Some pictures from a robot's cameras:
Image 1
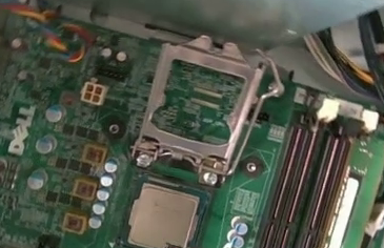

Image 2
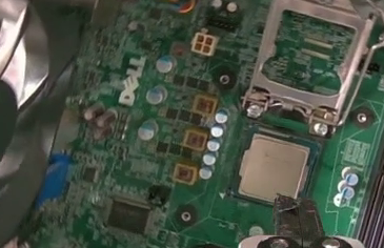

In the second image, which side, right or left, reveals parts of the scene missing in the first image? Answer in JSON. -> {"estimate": "left"}
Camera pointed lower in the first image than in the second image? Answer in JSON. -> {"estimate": "no"}
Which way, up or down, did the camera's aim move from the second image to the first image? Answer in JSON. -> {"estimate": "up"}
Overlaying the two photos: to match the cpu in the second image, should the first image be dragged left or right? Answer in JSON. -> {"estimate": "right"}
